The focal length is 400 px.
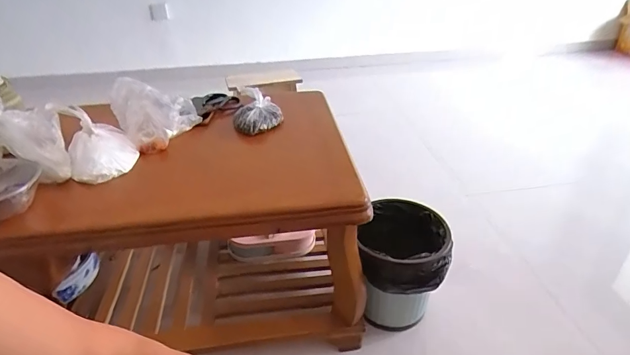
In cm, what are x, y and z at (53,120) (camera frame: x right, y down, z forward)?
(-49.3, -10.8, 75.6)

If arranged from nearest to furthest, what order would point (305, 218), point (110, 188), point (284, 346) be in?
point (305, 218), point (110, 188), point (284, 346)

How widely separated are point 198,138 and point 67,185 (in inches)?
10.84

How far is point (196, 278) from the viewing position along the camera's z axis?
1.04 m

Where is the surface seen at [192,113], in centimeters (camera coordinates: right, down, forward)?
(-28.2, -14.7, 92.3)

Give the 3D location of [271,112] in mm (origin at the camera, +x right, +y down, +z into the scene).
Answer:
(-104, -156, 958)

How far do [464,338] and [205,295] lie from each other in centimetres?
65.6

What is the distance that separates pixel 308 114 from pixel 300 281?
1.396 feet

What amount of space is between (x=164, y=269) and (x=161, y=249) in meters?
0.06

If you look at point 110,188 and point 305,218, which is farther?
point 110,188

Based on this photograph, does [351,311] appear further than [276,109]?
No

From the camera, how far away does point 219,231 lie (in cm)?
68.5

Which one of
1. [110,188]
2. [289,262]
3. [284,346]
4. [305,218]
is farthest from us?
[289,262]

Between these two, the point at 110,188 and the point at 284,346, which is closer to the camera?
the point at 110,188

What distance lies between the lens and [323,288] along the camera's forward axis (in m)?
1.00

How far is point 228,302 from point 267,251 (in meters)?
0.16

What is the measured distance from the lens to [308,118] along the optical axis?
1.02 meters

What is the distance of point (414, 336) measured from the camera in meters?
0.98

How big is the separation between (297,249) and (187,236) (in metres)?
0.44

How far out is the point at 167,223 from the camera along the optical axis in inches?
26.18

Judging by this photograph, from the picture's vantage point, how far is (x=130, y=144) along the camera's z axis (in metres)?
0.84

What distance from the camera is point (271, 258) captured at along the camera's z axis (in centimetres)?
108.2

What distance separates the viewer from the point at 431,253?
839 mm
